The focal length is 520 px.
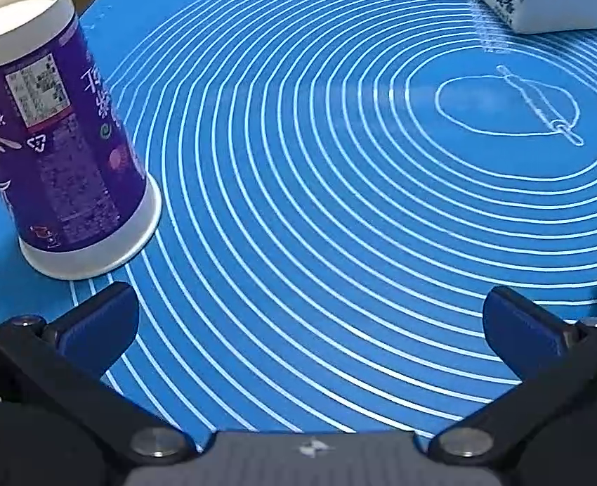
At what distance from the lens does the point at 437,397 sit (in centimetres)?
19.4

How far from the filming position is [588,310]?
0.209m

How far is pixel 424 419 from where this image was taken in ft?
0.620

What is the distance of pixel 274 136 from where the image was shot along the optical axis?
0.291 metres

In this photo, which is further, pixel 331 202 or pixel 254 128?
pixel 254 128

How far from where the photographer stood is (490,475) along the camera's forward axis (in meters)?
0.057

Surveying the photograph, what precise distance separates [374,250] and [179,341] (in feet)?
0.315

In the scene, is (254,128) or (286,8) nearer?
(254,128)

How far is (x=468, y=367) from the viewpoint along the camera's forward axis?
20.0 cm

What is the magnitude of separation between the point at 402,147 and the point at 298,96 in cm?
7.5

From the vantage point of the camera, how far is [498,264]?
0.753 feet

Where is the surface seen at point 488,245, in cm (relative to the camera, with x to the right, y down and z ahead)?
(8.9, 0.3, 23.6)

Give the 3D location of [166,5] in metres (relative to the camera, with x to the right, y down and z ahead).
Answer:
(-0.114, -0.196, 0.402)

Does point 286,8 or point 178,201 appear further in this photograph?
point 286,8

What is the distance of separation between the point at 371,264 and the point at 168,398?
105mm

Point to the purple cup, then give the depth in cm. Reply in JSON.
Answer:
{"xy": [53, 133], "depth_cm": 18.3}

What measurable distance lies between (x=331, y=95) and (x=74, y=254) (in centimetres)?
17.8

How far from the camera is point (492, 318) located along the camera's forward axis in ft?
0.442
